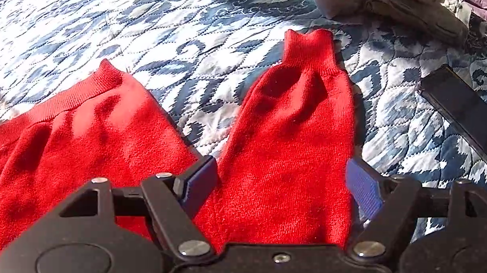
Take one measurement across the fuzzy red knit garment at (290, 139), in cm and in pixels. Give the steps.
Real size ≈ 11.8 cm
Edge pixels: (228, 138), (353, 142)
Size in the image = √((353 - 228)² + (142 - 138)²) = 125 px
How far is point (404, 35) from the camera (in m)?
0.416
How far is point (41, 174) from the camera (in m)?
0.220
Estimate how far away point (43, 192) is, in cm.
20.6
